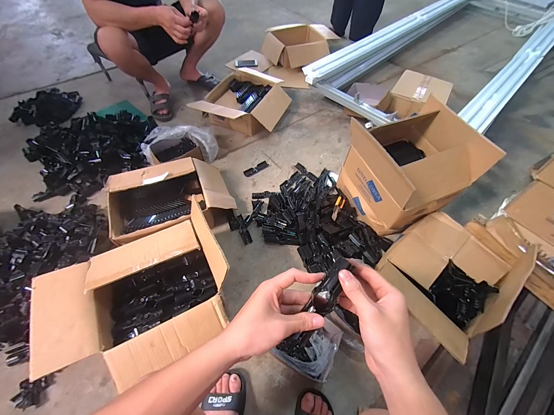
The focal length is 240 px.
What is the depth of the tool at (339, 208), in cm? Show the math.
Edge pixels: (342, 196), (333, 220)
Actual span across the line of sight ≈ 10.2 cm
Span in pixels = sqrt((342 - 333)^2 + (220 - 196)^2) = 26 px
Distance from the camera = focal length * actual span / span in pixels = 240 * 10.2 / 26 = 94.2 cm
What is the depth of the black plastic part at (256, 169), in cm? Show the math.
Edge pixels: (244, 175), (267, 163)
Actual span across the line of sight ≈ 12.5 cm
Span in pixels = sqrt((267 - 244)^2 + (175 - 163)^2) = 26 px
Distance from the camera = focal length * actual span / span in pixels = 240 * 12.5 / 26 = 115.4 cm
